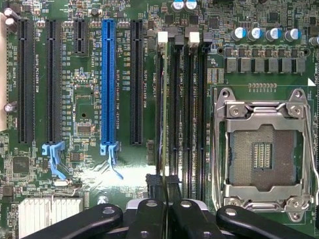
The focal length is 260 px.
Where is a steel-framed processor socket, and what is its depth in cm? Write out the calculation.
Pixel: (262, 149)
Endpoints: (264, 211), (266, 101)
Size in the image = sqrt((266 - 264)^2 + (211 - 101)^2) = 110 px
Real size: about 8.3 cm
Depth = focal length * real size / size in the image = 260 * 8.3 / 110 = 19.6 cm
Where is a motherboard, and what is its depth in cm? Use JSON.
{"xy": [85, 84], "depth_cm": 19.4}
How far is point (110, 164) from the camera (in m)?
0.188
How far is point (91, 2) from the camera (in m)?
0.193
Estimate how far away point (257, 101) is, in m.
0.196
